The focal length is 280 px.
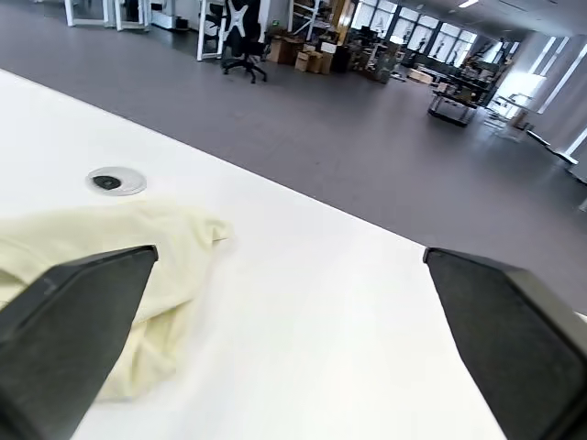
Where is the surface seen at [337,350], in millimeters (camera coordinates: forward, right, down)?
(244, 38, 101)

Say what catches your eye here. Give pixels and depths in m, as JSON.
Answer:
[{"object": "T-shirt", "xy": [174, 255], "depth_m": 0.265}]

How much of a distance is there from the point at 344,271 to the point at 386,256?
7.7 cm

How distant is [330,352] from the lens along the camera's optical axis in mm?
241

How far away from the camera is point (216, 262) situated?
0.904 ft

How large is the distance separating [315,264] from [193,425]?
185 mm

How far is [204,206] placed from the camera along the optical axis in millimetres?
332

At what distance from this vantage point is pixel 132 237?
26.5 centimetres

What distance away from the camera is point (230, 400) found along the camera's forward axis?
0.19 metres

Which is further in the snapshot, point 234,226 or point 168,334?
point 234,226

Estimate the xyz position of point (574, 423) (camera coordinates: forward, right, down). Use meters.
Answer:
(0.046, 0.048, 0.032)

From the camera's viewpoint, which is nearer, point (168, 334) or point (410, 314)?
point (168, 334)

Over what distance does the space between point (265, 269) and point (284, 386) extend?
0.368 feet

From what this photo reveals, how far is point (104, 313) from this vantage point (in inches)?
2.75

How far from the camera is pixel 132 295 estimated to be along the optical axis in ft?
0.28

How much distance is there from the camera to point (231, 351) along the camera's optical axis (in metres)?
0.22

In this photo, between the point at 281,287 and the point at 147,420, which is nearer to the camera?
the point at 147,420
